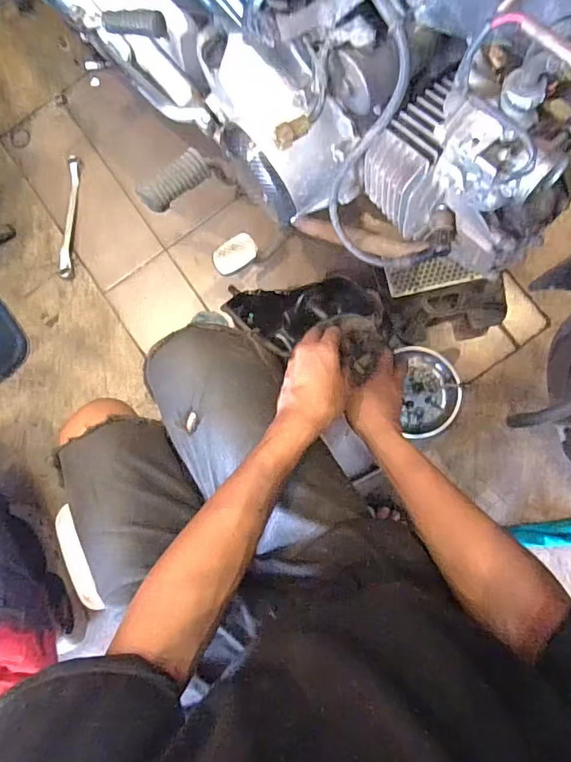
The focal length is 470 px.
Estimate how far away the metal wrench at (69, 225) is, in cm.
92.5
